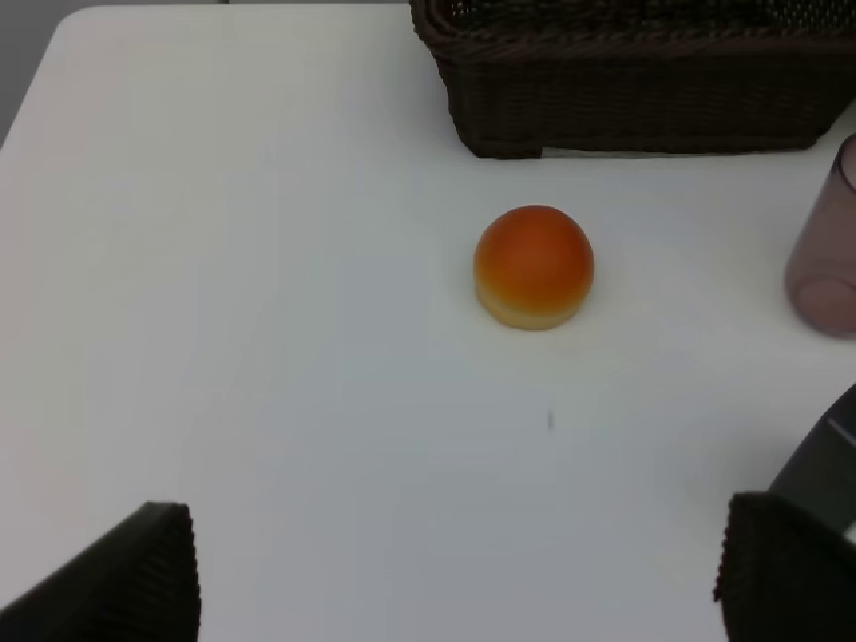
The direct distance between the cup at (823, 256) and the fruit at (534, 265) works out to 14.4cm.
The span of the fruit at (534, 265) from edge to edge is 6.4cm.
